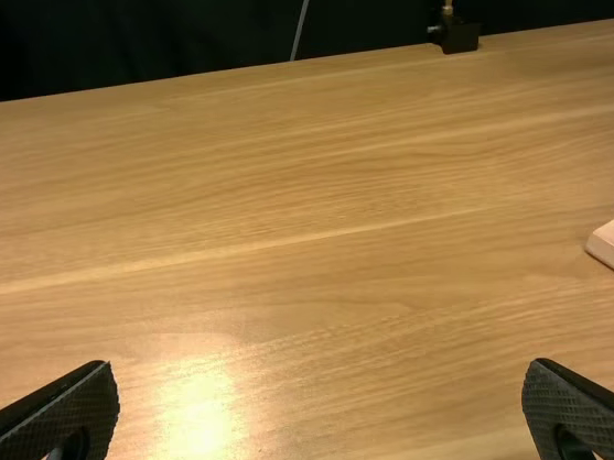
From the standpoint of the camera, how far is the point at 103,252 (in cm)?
32.2

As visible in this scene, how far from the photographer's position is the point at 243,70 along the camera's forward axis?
22.23 inches

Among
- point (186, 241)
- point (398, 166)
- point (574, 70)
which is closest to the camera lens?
point (186, 241)

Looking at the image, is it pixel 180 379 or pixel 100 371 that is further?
pixel 180 379

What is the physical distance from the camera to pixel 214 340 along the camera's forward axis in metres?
0.255

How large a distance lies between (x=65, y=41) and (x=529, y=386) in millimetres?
771

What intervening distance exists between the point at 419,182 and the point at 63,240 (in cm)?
28.7

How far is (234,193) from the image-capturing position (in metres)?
0.365

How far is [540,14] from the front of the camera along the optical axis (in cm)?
70.4

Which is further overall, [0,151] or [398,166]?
[0,151]

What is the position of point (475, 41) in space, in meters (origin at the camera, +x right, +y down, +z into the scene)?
(0.217, -0.244, 0.549)

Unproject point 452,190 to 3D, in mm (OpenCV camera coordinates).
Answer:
(116, -31, 341)

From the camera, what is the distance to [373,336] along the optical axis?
0.247m

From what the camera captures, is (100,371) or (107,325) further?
(107,325)

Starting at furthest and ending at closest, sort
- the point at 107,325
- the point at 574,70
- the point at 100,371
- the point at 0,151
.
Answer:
the point at 574,70 → the point at 0,151 → the point at 107,325 → the point at 100,371

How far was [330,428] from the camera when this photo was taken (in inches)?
8.22

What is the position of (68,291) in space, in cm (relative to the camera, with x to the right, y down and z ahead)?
(-16.3, 4.2, 29.5)

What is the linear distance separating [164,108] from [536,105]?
404 mm

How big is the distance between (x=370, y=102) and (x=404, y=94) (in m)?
0.042

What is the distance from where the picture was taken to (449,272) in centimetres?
27.8

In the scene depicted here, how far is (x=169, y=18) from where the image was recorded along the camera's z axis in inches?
25.72

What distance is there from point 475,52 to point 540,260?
0.378 metres

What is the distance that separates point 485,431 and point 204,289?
0.183m
